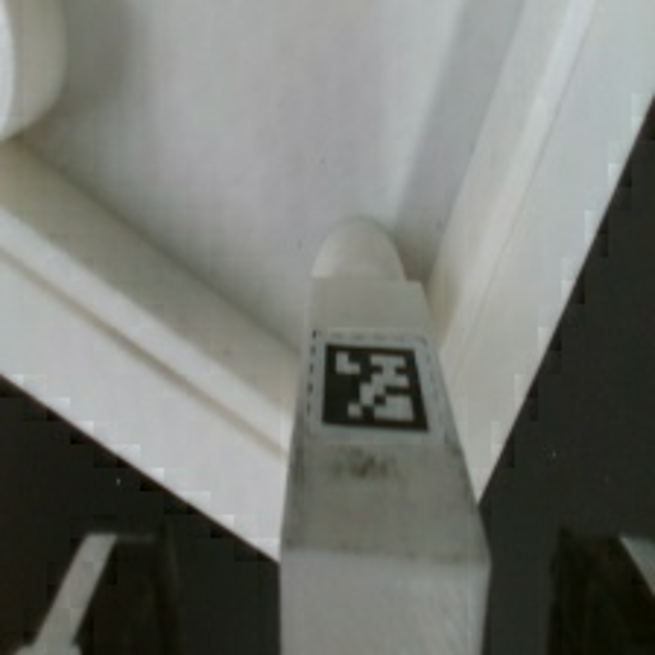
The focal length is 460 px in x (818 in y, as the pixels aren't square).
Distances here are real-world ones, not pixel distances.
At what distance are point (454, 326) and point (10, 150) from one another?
0.135 meters

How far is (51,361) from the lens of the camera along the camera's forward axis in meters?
0.132

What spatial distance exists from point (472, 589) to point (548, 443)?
0.122 m

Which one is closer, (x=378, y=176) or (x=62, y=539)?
(x=378, y=176)

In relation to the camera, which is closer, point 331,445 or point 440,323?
point 331,445

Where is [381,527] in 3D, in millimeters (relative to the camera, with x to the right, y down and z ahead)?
(7, 17, 70)

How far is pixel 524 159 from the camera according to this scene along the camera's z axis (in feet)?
0.393

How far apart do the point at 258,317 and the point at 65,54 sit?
0.237ft

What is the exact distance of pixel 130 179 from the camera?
146 mm

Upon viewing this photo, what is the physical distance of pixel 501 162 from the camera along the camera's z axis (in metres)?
0.124

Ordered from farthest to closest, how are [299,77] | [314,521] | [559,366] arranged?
1. [559,366]
2. [299,77]
3. [314,521]

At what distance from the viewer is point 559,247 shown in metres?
0.125

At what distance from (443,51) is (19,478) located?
17.4 centimetres

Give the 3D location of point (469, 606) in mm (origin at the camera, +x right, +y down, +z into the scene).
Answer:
(20, 23, 67)

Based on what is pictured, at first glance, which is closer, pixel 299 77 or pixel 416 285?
pixel 416 285

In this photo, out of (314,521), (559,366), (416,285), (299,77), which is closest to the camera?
(314,521)

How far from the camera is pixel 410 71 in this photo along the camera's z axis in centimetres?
14.0

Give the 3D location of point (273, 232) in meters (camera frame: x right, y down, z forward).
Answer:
(-0.019, -0.017, 0.151)

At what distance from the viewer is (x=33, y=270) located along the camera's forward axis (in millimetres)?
128

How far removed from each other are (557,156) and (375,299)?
52 mm

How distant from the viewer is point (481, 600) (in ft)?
0.222

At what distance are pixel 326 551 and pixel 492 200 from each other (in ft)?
0.265

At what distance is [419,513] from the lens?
71 millimetres
